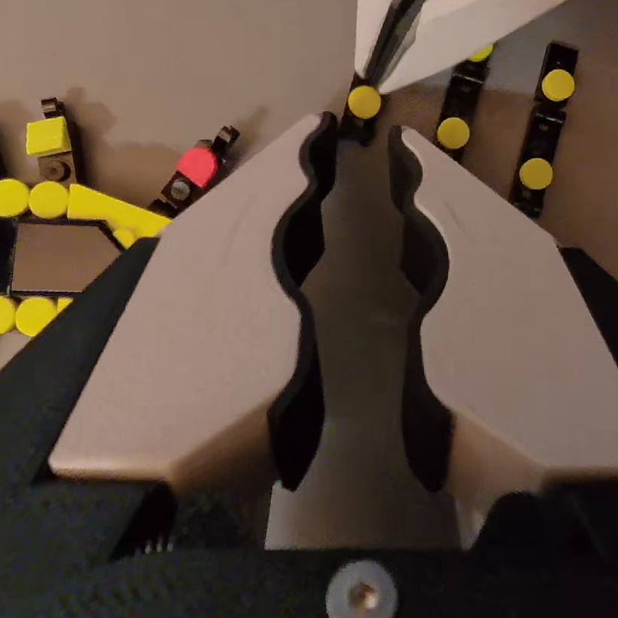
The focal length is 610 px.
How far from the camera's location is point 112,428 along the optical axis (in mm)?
75

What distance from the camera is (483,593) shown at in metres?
0.055

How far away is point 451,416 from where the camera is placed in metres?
0.072

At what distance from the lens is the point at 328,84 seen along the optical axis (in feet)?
0.488

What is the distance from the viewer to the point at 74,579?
6.4 cm

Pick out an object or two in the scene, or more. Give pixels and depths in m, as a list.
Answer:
- yellow round tile (362, 103): 0.143 m

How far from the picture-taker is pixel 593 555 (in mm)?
62

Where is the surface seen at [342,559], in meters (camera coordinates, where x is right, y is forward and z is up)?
(0.004, 0.059, -0.021)

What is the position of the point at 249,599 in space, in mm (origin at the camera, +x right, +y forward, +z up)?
(-4, 57, -23)

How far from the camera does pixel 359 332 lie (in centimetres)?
15.3

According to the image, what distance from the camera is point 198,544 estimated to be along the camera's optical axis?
0.211 feet
